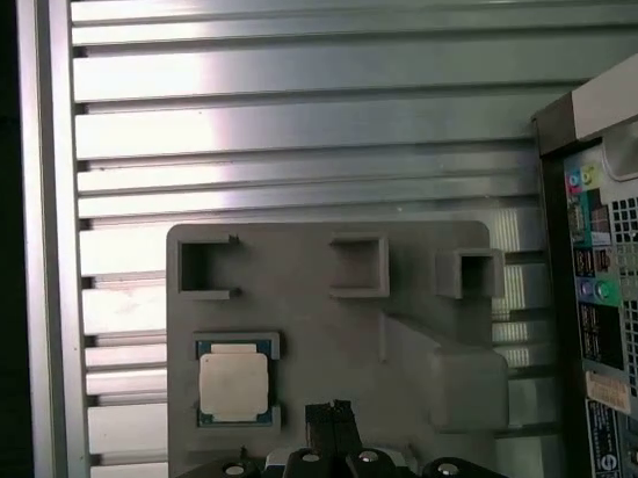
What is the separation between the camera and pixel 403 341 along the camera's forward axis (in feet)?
0.83

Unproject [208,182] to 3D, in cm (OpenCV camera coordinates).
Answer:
(-7.6, -3.9, 31.4)

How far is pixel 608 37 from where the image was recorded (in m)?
0.33

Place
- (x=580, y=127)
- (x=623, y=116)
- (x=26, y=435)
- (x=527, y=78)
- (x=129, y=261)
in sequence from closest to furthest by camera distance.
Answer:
(x=623, y=116) → (x=580, y=127) → (x=129, y=261) → (x=527, y=78) → (x=26, y=435)

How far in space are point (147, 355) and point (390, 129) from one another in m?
0.23

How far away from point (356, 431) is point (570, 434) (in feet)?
0.79

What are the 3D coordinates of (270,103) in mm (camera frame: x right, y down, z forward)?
(-33, -94, 318)

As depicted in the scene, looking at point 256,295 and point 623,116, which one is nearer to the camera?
point 623,116

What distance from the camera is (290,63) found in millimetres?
320

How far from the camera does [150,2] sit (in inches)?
12.46

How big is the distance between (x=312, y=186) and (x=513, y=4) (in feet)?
0.64

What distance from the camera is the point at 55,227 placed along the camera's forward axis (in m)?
0.31

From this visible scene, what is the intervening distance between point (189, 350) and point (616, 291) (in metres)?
0.26

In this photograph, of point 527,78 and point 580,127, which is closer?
point 580,127

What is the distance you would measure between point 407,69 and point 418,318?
17.3 centimetres

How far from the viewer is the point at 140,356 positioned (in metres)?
0.31

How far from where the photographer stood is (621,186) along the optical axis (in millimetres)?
260

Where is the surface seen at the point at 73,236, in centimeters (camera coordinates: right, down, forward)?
(-16.7, -0.2, 30.6)

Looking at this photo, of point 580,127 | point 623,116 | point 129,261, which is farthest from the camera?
point 129,261

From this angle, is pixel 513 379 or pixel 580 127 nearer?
pixel 580 127

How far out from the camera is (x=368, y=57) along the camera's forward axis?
0.32 metres

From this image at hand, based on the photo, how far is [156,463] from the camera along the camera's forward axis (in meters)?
0.30
